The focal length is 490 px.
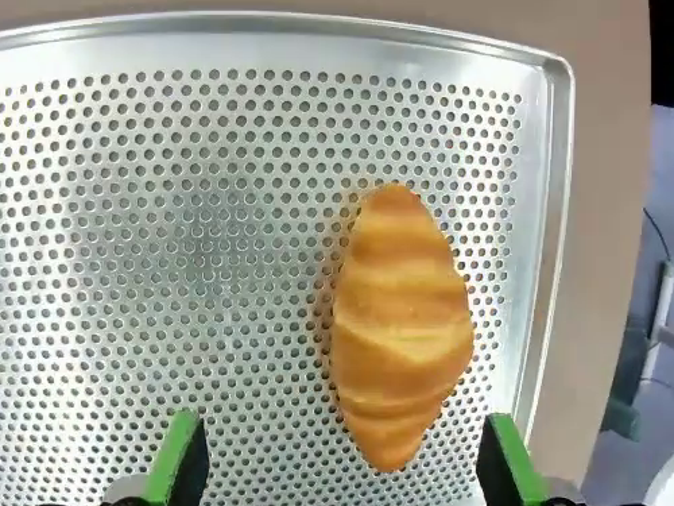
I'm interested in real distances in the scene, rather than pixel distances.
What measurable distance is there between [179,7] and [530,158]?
19.4 centimetres

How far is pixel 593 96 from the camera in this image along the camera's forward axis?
0.253 metres

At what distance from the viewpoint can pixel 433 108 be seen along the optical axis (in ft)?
0.752

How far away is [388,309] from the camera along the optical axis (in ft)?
0.654

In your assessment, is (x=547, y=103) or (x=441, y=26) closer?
(x=441, y=26)

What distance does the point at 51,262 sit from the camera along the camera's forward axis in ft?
0.652

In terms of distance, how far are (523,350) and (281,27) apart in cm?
22.2

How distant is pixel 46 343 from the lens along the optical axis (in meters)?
0.205

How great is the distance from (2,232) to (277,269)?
5.32 inches

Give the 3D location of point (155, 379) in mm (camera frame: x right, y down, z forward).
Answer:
(-89, 61, 222)

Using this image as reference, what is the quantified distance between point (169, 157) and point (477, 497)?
0.936ft

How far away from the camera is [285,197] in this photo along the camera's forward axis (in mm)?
224

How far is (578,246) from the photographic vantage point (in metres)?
0.272

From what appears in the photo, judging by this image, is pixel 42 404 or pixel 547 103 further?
pixel 547 103

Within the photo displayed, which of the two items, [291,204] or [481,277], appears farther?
[481,277]

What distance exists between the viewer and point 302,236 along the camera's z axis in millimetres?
227

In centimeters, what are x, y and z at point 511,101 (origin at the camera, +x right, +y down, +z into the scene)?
(9.2, -8.1, 23.9)

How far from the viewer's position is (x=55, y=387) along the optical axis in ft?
0.689

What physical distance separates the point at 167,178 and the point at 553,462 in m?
0.316

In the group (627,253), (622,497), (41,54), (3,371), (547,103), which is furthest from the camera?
(622,497)

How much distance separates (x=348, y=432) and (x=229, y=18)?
21.9cm

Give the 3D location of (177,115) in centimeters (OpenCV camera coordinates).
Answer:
(-7.0, -6.1, 20.1)

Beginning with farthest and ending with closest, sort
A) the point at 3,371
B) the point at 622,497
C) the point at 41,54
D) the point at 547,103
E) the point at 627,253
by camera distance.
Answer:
the point at 622,497
the point at 627,253
the point at 547,103
the point at 3,371
the point at 41,54
